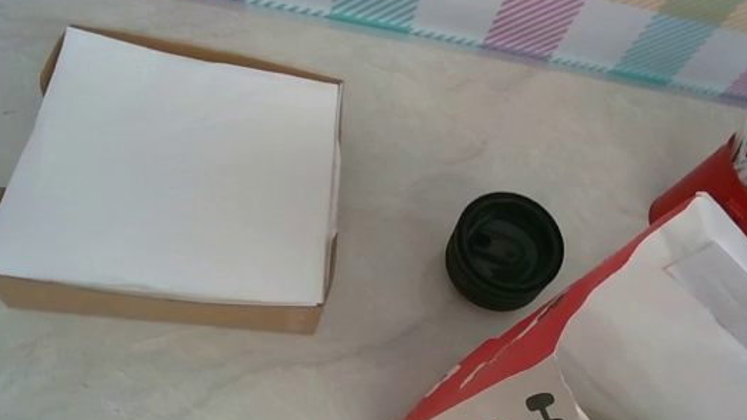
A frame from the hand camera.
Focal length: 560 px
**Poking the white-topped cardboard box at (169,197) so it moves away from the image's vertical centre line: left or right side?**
Right

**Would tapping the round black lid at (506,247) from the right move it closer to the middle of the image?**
Yes

